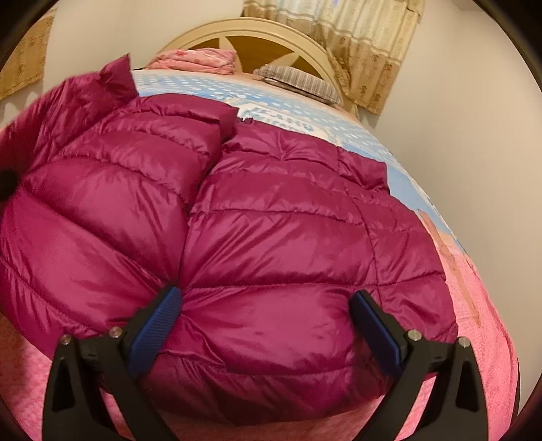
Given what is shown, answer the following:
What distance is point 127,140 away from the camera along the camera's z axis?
0.115 meters

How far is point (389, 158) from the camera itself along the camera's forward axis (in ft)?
1.952

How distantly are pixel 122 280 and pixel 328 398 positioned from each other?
11.3cm

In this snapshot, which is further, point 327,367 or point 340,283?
point 340,283

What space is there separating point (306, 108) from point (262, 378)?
856 mm

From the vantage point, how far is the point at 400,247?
119 mm

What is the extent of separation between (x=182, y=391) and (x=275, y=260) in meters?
0.075

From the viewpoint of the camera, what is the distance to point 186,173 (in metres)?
0.115

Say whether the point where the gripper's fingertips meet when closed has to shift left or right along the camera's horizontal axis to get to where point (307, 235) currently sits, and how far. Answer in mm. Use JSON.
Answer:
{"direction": "right", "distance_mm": 21}

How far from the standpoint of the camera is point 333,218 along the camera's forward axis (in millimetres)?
124

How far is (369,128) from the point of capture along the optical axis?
1.526 m

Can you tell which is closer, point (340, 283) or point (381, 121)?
point (340, 283)

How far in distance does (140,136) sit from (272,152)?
0.370ft

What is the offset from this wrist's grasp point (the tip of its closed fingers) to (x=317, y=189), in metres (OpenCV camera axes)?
(0.034, -0.065, 0.007)

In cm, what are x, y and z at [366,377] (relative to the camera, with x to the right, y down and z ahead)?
(5.0, 7.1, 7.4)

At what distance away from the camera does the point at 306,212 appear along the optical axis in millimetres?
120

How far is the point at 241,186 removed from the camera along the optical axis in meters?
0.126

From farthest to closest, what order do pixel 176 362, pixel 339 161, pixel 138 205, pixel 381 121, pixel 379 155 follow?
pixel 381 121, pixel 379 155, pixel 339 161, pixel 138 205, pixel 176 362

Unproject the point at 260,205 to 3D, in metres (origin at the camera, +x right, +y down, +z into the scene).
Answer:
(-0.002, -0.014, 0.117)

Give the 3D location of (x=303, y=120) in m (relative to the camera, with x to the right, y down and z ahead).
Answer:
(0.109, -0.319, 0.529)

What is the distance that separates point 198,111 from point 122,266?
0.138m

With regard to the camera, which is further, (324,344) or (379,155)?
(379,155)

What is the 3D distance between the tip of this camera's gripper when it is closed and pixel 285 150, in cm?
12.6

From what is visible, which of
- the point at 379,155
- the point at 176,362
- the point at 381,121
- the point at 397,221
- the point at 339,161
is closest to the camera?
the point at 176,362

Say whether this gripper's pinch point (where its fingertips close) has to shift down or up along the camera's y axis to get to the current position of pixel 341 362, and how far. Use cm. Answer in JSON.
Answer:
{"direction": "down", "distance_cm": 2.5}

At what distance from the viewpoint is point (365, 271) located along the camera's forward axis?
0.105 m
